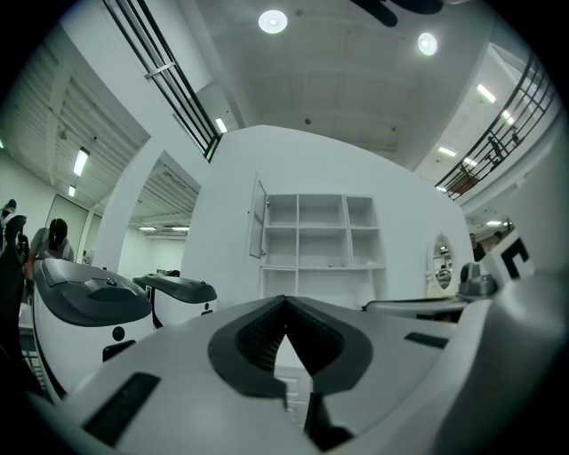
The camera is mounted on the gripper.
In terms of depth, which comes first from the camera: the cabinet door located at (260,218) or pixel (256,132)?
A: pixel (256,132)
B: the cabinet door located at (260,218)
B
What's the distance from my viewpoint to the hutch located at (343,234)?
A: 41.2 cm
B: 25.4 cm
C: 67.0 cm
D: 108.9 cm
D
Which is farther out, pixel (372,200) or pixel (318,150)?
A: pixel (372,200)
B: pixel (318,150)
B
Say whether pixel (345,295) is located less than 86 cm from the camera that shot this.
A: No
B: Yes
A
